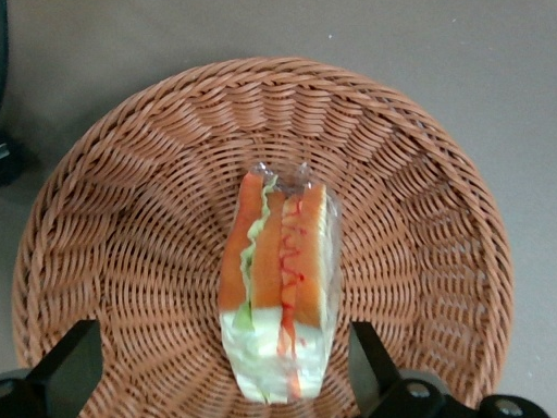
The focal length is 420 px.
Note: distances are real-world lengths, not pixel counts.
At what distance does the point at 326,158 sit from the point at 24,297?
0.202 meters

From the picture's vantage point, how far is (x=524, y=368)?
331 millimetres

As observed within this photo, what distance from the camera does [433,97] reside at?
298 millimetres

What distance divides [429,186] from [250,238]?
123mm

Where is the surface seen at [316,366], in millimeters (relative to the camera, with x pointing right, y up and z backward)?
(18, -75, -206)

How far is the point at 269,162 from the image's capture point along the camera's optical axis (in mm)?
277

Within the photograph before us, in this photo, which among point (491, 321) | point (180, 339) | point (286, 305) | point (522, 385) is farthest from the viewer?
point (522, 385)

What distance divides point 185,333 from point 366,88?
194 millimetres

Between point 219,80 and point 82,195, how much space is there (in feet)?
0.339

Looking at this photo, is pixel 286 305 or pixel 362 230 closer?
pixel 286 305

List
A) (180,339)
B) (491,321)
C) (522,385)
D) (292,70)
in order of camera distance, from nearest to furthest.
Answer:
(292,70), (491,321), (180,339), (522,385)

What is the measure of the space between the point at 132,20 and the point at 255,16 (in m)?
0.082

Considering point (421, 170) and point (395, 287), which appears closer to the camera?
point (421, 170)

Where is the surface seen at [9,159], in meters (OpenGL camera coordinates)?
(-0.168, 0.031, -0.253)

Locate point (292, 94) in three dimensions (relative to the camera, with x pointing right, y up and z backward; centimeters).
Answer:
(0.8, 6.7, -24.3)

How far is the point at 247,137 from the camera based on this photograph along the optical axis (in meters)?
0.276

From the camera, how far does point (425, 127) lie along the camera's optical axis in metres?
0.244

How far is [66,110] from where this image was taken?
0.272m

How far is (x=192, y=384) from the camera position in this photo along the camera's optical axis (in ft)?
0.948

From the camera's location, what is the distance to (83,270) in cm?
26.2

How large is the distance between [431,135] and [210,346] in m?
0.195

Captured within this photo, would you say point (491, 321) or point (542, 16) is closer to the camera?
point (491, 321)

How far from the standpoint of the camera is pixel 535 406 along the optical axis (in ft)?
0.329
